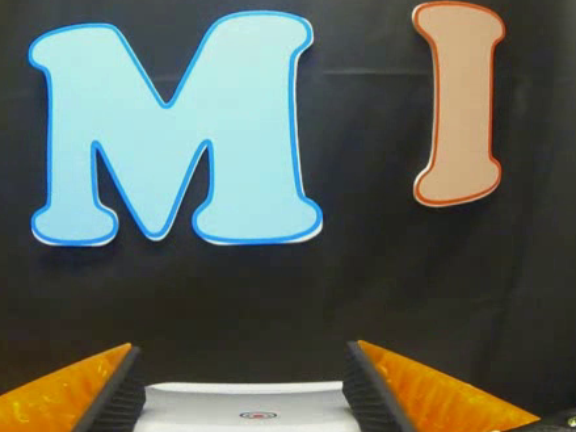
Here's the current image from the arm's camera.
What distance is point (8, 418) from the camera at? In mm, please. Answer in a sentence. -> Point (8, 418) sits about 82 mm away.
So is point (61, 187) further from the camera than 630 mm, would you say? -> no
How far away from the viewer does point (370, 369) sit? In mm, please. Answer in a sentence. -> I'd say 137 mm.
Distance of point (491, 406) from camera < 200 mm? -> yes
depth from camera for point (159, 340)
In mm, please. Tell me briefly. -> Roughly 499 mm.
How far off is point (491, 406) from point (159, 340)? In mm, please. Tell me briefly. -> About 472 mm, straight-line.
